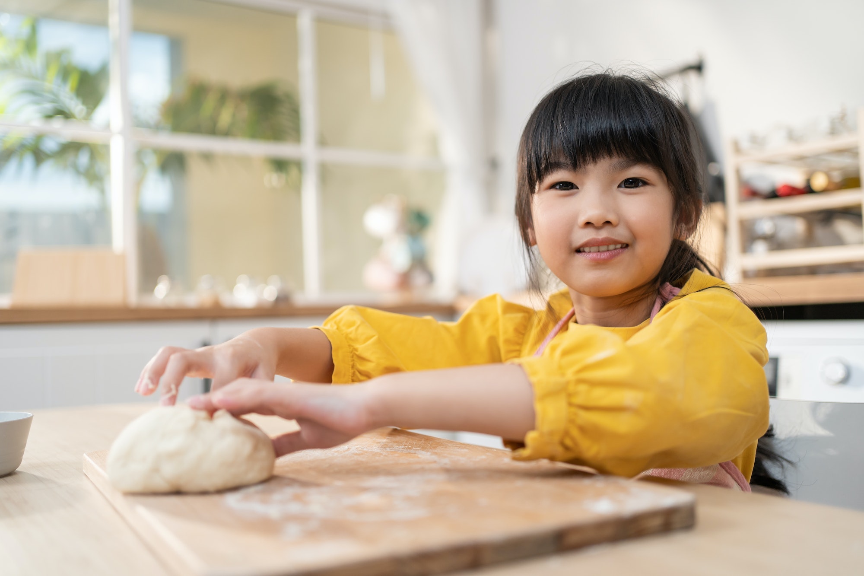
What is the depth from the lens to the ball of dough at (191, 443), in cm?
53.7
